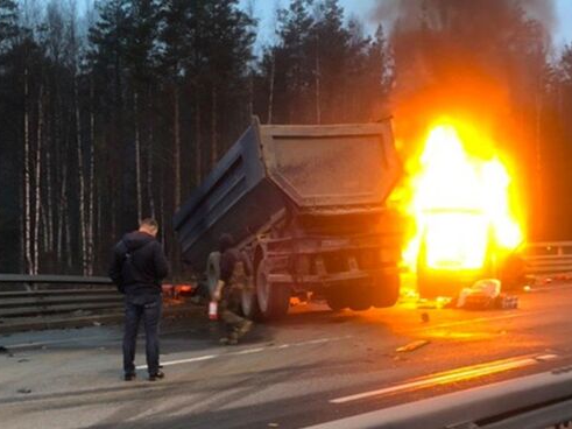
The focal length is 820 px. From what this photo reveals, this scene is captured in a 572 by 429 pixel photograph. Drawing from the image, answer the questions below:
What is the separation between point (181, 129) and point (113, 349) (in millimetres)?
28038

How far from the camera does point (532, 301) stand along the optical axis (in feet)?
53.0

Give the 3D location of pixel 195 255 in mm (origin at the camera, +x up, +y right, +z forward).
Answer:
(-806, -1770, 16040)

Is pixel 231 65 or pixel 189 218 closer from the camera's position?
pixel 189 218

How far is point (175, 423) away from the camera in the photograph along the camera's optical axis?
6246mm

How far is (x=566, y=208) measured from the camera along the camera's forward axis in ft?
168

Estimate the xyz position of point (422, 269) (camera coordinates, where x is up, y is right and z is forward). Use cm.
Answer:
(-107, 263, 1586)

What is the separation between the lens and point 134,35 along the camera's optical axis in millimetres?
35439

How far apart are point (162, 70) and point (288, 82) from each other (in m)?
7.28

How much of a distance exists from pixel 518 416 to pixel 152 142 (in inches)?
1396

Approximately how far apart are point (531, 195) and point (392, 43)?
104 ft

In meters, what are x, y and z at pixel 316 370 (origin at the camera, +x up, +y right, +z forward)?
(-1.62, 0.31, 8.55)

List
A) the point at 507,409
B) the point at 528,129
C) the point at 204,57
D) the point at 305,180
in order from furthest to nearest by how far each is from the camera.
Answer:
the point at 528,129
the point at 204,57
the point at 305,180
the point at 507,409

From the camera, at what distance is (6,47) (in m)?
35.5

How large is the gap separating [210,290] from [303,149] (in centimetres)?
270

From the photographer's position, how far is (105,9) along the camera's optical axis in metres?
39.9

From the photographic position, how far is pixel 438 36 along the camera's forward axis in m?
18.2

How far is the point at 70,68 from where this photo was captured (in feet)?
136

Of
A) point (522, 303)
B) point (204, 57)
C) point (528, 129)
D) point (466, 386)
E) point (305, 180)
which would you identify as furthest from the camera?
point (528, 129)

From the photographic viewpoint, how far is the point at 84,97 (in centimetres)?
4089

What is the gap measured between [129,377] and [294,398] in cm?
190

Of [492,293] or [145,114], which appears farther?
[145,114]

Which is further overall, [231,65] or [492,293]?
[231,65]
